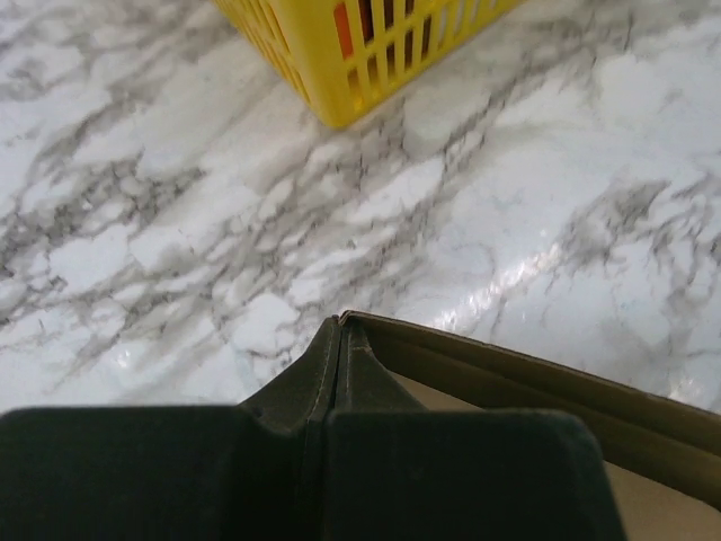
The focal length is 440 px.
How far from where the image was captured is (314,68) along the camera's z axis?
0.24 metres

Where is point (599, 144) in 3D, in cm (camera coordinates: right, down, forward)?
(15.9, -8.8, 29.3)

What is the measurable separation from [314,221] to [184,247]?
9.1cm

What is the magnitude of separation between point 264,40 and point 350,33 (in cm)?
7.5

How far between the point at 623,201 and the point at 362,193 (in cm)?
16.9

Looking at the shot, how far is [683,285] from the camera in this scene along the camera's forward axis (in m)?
0.26

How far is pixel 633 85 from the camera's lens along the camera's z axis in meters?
0.30

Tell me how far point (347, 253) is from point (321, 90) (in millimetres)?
99

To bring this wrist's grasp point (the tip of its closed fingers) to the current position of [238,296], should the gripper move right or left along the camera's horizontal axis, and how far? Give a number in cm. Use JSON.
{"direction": "left", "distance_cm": 7.4}

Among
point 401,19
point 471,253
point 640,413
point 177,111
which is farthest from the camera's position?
point 177,111

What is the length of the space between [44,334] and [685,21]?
0.50 meters

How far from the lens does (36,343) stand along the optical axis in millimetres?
287

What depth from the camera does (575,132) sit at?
11.72 inches

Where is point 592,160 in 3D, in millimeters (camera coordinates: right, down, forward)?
(152, -77, 291)

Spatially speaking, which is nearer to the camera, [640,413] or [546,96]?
[640,413]

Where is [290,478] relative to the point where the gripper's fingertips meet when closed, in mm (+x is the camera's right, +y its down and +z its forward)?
(-2, 5, -97)

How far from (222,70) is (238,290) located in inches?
7.04

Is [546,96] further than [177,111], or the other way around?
[177,111]

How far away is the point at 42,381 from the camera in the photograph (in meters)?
0.28

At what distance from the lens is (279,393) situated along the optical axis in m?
0.09

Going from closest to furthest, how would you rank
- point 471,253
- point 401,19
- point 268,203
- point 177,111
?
1. point 401,19
2. point 471,253
3. point 268,203
4. point 177,111

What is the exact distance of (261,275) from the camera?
28.7 centimetres

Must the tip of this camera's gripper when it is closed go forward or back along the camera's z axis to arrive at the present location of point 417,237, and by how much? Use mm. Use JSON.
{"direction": "forward", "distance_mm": 136}

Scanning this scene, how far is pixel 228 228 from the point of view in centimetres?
29.9

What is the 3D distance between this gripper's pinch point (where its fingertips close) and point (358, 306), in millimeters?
127

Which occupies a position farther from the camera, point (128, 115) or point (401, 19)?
point (128, 115)

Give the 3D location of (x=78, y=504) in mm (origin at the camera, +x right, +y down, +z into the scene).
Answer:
(-19, 16, 30)
